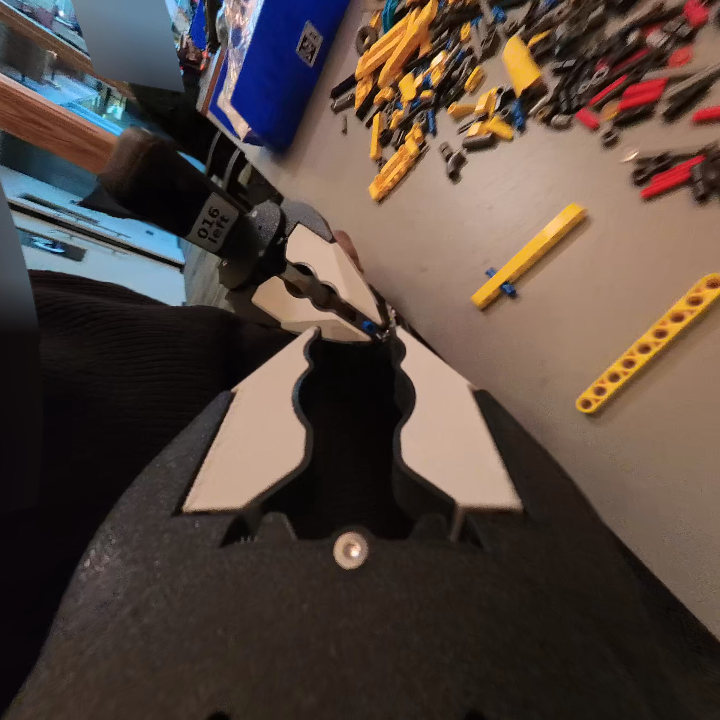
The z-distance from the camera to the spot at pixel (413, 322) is 23.6cm.
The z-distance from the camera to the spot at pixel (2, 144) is 375.2cm.
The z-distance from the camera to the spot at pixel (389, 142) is 30.6cm.
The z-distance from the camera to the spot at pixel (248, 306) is 21.4cm.
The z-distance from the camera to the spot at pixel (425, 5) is 30.1cm.
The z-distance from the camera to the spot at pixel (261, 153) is 61.9cm.
